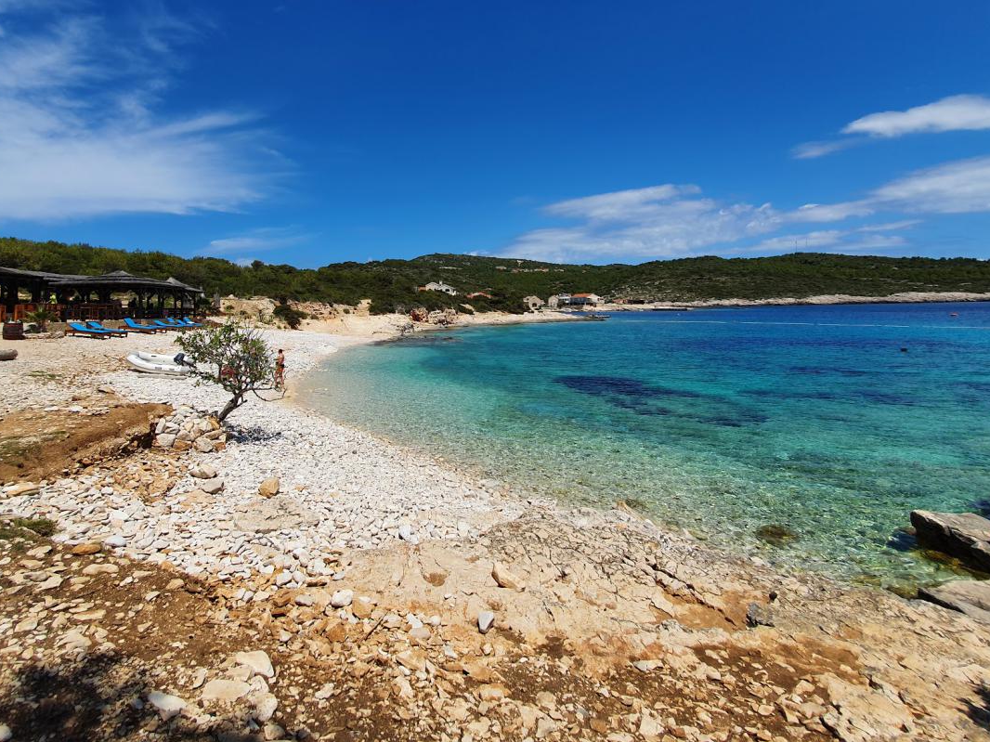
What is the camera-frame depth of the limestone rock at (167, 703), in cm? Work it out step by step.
Edges: (149, 703), (187, 703)
True size across the view: about 29.9 cm
Size in the image = 187 - 149 = 38 px
Focal length: about 480 px
Distance from the camera = focal length * true size / size in the image = 480 * 29.9 / 38 = 377.7 cm
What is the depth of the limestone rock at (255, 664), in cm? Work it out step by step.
Edges: (236, 653), (274, 675)
True size across the view: about 40.3 cm
Size in the image = sqrt((274 - 236)^2 + (675 - 653)^2) = 44 px
Distance from the camera = focal length * true size / size in the image = 480 * 40.3 / 44 = 439.6 cm
